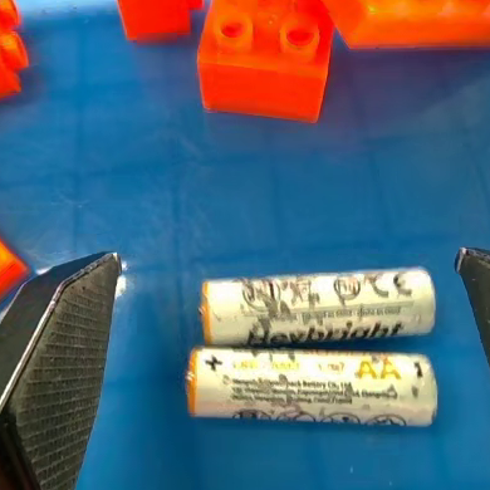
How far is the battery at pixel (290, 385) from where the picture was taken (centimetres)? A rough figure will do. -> It's 10 centimetres away.
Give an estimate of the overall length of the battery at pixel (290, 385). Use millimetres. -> Roughly 51 millimetres at its longest.
